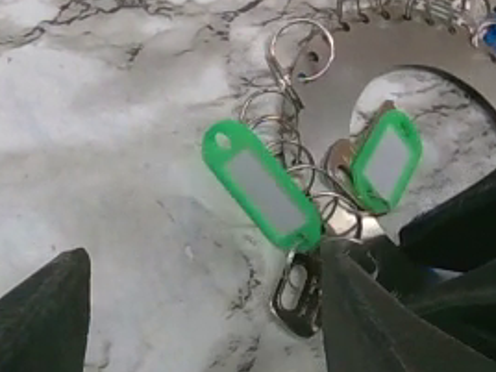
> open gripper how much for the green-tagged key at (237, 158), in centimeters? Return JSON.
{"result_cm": 1.7}
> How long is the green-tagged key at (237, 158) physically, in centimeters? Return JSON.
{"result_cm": 5.0}
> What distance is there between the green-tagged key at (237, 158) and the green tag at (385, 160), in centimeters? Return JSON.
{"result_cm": 6.5}
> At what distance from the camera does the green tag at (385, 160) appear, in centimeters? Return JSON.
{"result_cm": 26.2}
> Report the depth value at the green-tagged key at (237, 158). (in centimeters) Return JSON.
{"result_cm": 22.6}
